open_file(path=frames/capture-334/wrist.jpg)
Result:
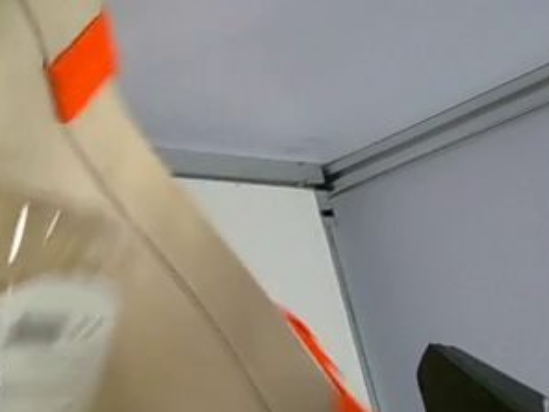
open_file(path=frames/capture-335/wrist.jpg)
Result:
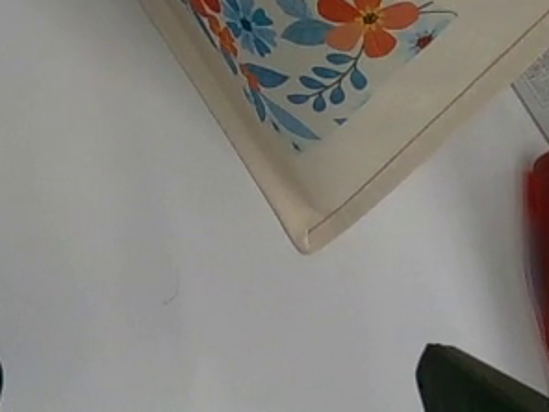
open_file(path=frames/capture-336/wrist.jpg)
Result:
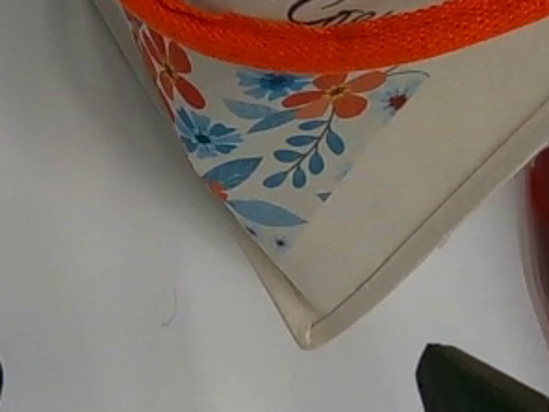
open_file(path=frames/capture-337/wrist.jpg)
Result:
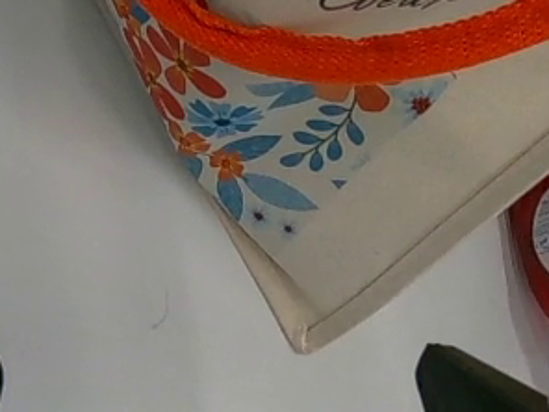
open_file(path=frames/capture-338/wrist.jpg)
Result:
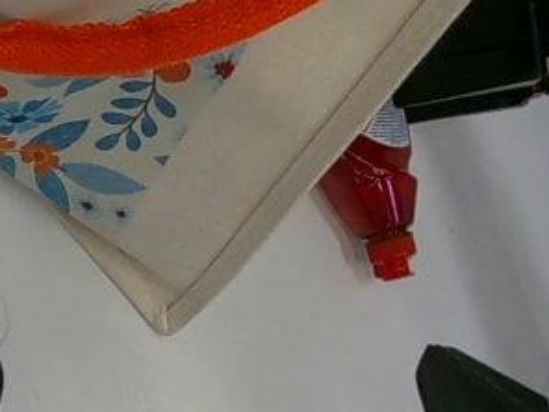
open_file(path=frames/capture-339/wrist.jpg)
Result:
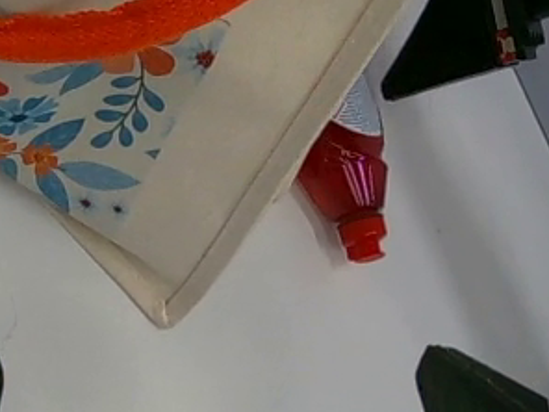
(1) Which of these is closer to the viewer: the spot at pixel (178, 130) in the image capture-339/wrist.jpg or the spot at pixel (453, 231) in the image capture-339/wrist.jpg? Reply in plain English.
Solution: The spot at pixel (178, 130) in the image capture-339/wrist.jpg is closer.
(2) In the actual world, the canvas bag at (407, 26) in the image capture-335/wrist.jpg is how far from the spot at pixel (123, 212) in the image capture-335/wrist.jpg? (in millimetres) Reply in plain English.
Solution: ~164 millimetres
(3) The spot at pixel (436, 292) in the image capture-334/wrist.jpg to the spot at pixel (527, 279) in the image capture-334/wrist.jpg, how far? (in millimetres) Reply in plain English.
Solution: That's roughly 93 millimetres.
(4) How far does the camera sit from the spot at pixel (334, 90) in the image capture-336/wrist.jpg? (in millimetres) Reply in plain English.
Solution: Looks like 309 millimetres.
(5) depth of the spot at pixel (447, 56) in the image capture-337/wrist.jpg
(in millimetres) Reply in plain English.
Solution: The camera is 230 millimetres from the spot at pixel (447, 56) in the image capture-337/wrist.jpg.
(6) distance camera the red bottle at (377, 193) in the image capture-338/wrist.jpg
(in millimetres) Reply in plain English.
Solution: About 453 millimetres.
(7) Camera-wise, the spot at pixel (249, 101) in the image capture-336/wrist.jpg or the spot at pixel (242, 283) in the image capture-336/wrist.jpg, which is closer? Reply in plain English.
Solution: It's the spot at pixel (249, 101) in the image capture-336/wrist.jpg.
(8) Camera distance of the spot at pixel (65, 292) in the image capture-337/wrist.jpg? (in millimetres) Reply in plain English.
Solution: About 318 millimetres from the camera.
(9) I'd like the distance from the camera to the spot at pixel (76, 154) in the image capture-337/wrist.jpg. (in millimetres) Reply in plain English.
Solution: Depth: 342 millimetres.
